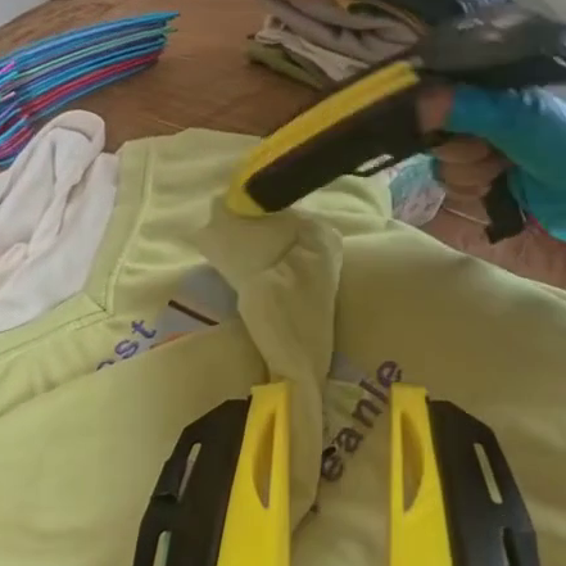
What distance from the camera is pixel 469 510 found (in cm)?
6.0

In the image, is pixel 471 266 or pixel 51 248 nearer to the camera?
pixel 471 266

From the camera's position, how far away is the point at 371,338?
23.4 centimetres

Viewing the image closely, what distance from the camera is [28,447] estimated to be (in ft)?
0.64

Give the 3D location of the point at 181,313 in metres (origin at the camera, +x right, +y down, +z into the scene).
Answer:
(-0.080, 0.021, 0.284)

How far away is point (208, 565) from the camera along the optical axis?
57 mm

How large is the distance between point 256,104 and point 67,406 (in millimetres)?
468

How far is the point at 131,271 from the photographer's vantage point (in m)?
0.30

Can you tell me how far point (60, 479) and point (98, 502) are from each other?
0.03m

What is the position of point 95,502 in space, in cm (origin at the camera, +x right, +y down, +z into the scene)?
(-12.3, 12.5, 18.3)

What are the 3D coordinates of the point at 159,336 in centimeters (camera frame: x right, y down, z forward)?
(-9.7, 3.8, 27.7)

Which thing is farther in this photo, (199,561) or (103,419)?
(103,419)

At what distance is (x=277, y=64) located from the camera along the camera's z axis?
0.58m

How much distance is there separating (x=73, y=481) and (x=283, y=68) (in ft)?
2.07

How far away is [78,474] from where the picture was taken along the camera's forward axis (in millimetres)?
193

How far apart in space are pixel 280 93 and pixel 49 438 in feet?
1.78

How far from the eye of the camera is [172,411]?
219mm

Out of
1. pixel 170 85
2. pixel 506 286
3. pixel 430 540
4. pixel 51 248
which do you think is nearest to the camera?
pixel 430 540

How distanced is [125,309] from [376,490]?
23.6 cm

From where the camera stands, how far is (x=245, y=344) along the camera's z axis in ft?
0.79

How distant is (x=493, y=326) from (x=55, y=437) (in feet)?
0.97

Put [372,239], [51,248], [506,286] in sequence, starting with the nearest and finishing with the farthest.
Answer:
[506,286]
[372,239]
[51,248]

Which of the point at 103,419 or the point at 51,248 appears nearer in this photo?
the point at 103,419
